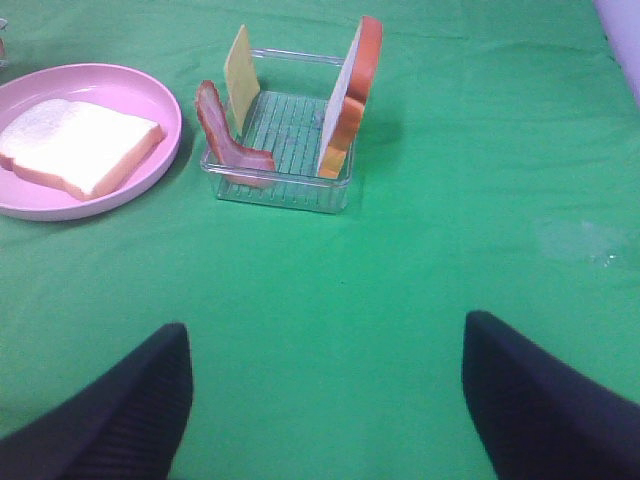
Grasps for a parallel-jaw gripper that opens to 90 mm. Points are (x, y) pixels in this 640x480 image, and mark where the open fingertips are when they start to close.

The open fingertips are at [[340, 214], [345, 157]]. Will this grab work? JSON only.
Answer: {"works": false, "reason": "off_balance"}

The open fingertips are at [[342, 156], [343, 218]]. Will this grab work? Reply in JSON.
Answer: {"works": false, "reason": "off_balance"}

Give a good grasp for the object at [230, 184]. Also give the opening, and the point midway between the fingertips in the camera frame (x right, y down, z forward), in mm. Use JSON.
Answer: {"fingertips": [[268, 208], [284, 149]], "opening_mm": 81, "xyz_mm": [-41, -43, 477]}

